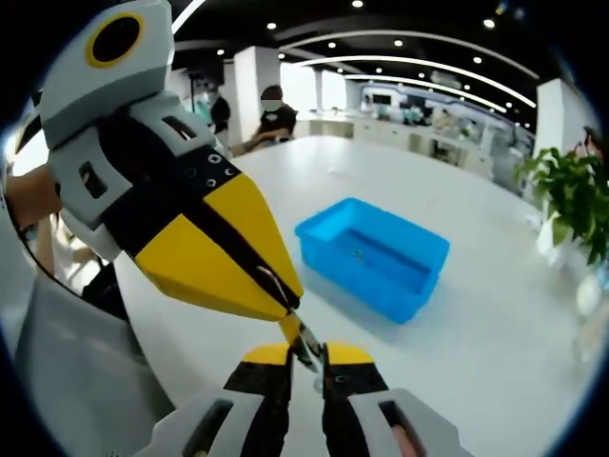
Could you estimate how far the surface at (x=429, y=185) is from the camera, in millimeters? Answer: The surface at (x=429, y=185) sits about 501 mm away.
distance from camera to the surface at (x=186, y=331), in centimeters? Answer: 18.5 cm, roughly.
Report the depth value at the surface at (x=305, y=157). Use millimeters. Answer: The camera is 686 mm from the surface at (x=305, y=157).
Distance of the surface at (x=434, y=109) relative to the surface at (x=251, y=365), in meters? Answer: I get 5.547 m.
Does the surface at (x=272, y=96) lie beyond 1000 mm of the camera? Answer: yes
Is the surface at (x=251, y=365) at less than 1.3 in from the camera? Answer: no
